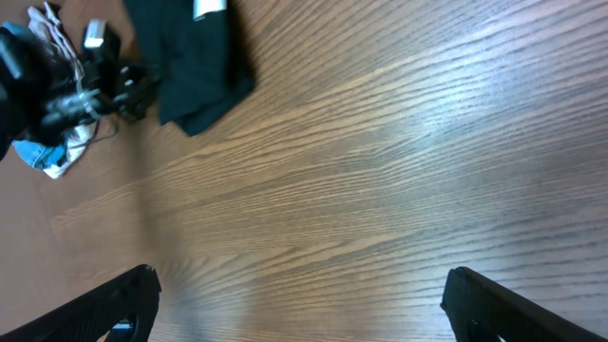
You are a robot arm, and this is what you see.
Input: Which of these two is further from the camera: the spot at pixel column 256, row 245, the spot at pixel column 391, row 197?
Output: spot at pixel column 256, row 245
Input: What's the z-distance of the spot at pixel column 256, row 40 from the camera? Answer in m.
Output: 0.369
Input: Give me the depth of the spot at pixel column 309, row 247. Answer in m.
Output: 0.380
